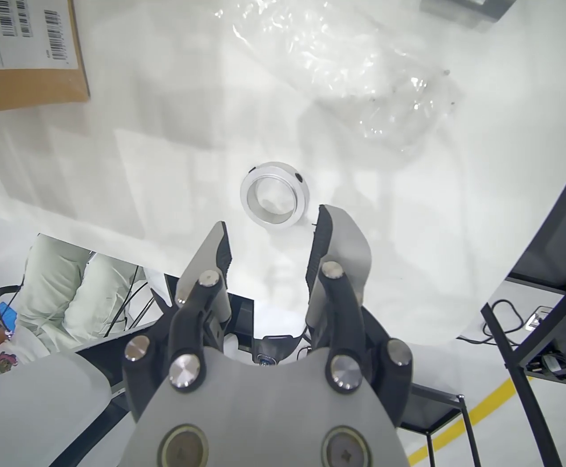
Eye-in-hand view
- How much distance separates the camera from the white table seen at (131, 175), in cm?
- About 19cm
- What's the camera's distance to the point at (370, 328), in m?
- About 0.08m
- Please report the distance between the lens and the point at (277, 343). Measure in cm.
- About 63cm
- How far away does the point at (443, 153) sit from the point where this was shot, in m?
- About 0.11m
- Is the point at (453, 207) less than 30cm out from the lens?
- Yes
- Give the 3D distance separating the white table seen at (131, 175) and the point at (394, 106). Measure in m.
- About 0.22m
